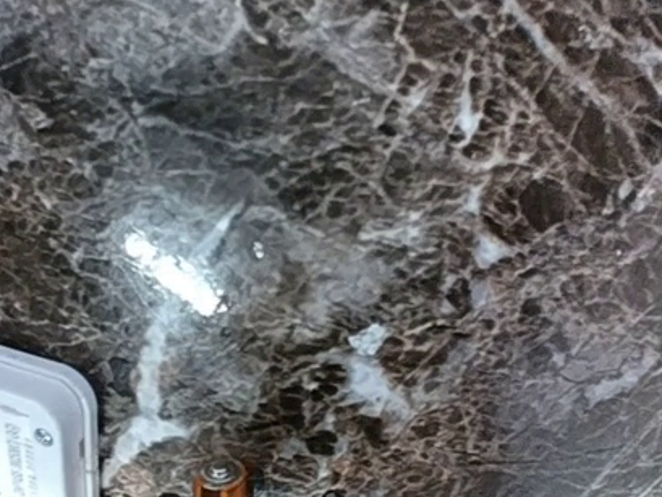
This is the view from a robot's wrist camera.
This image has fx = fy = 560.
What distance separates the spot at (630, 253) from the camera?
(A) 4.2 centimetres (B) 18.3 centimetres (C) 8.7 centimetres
C
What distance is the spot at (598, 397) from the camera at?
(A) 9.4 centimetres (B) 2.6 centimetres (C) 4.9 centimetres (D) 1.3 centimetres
A
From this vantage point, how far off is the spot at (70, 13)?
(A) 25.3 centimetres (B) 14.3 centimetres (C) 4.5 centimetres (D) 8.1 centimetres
D
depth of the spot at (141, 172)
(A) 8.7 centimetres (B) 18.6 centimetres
A
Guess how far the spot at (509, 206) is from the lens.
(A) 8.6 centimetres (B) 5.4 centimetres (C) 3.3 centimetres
A
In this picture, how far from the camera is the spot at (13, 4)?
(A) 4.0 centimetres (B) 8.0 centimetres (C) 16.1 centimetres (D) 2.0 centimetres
B
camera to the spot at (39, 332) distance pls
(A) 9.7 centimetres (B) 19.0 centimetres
A
